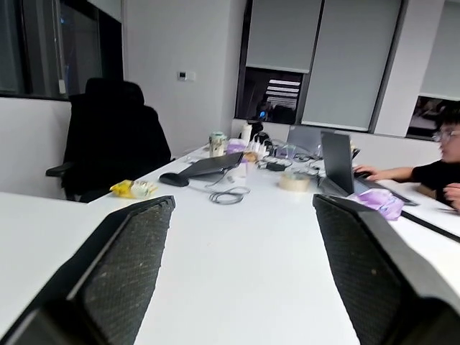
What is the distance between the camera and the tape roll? The depth is 79.0cm.
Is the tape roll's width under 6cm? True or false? false
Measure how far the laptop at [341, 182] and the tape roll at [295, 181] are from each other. My estimate is 23.5cm.
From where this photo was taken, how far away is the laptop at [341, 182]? Depth: 89.0cm.
